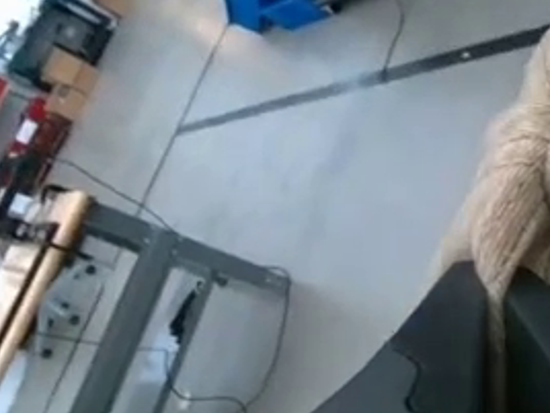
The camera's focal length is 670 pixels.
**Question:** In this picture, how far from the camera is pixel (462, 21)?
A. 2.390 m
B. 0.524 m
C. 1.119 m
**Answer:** A. 2.390 m

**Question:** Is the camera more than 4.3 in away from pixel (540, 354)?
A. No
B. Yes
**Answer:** A. No

